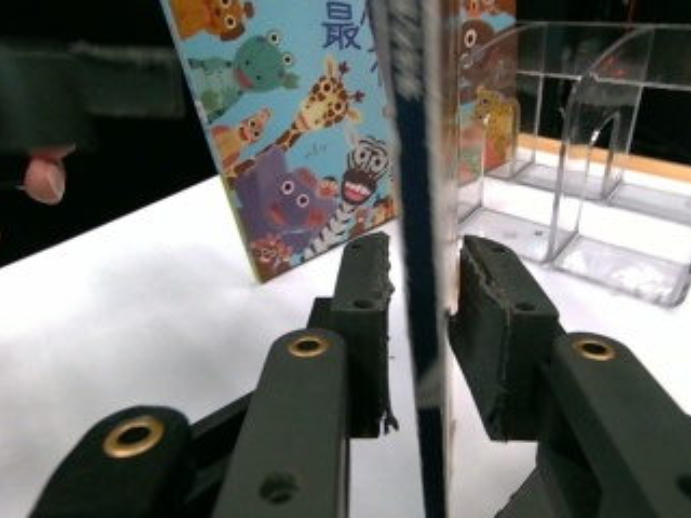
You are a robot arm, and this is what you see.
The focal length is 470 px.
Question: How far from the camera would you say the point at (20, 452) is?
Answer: 25.0 centimeters

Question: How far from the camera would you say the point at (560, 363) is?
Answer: 6.6 centimeters

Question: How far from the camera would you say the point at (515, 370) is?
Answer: 7.6 centimeters

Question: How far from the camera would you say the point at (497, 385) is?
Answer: 7.8 centimeters

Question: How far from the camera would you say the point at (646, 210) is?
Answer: 33.6 centimeters

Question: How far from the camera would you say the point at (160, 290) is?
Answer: 34.8 centimeters

